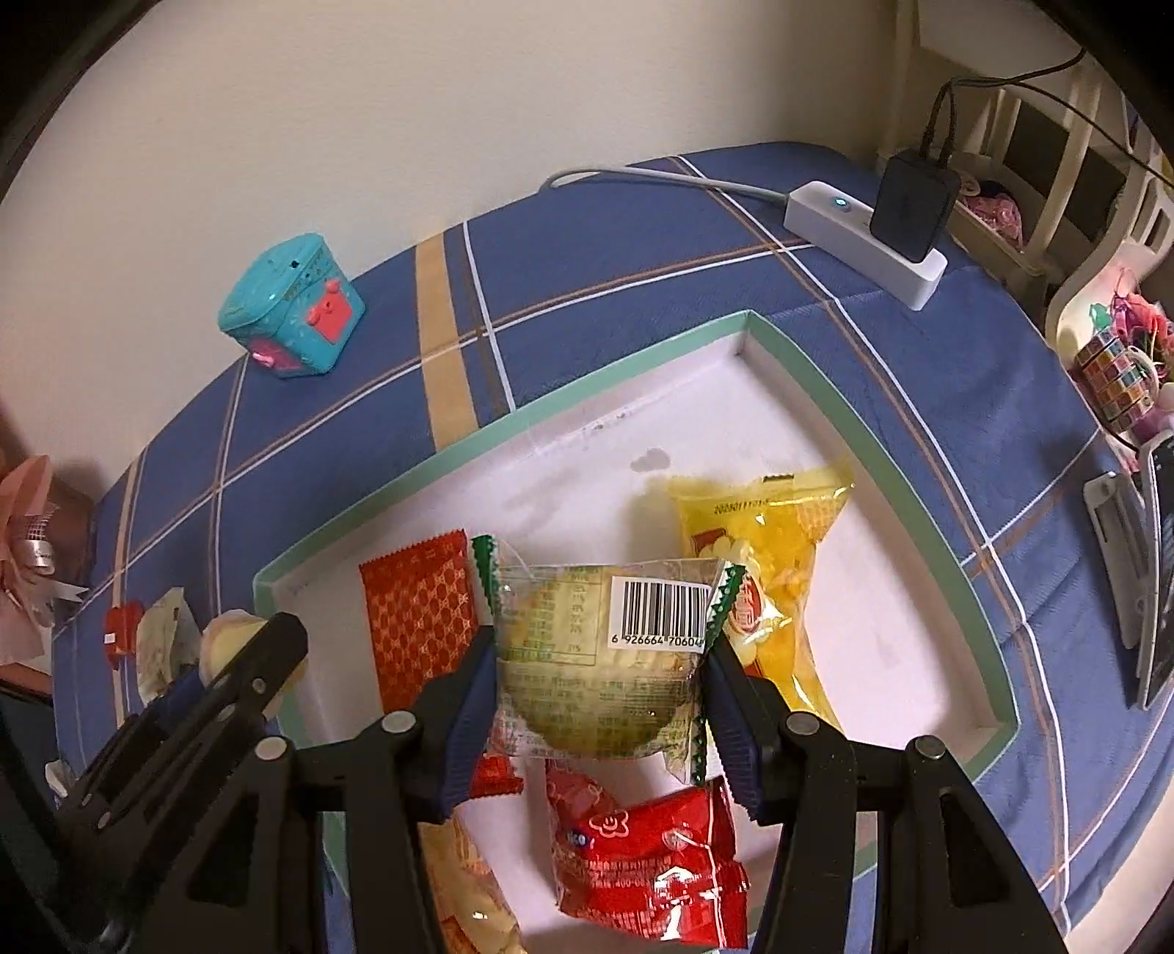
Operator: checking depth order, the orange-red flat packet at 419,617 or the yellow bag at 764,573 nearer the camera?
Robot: The yellow bag is nearer the lens.
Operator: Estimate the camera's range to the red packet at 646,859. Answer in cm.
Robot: Somewhere near 11.0 cm.
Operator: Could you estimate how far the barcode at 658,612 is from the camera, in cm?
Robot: About 10.7 cm.
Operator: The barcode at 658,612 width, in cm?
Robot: Approximately 2.4 cm.
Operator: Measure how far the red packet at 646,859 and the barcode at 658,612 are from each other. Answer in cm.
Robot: About 8.4 cm, straight-line.
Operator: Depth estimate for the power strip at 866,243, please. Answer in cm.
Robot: Estimated at 21.1 cm.
